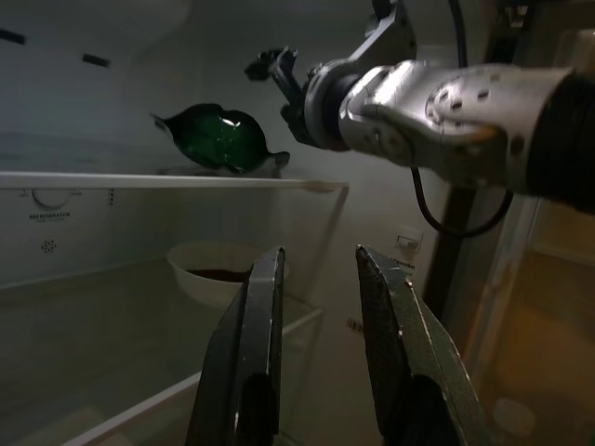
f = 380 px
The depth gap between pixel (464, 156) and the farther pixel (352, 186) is 30.7 cm.
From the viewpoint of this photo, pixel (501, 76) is 15.3 cm away.
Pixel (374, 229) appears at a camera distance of 46.3 cm.
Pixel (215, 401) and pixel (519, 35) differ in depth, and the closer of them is pixel (215, 401).
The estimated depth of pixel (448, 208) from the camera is 38.9 cm.
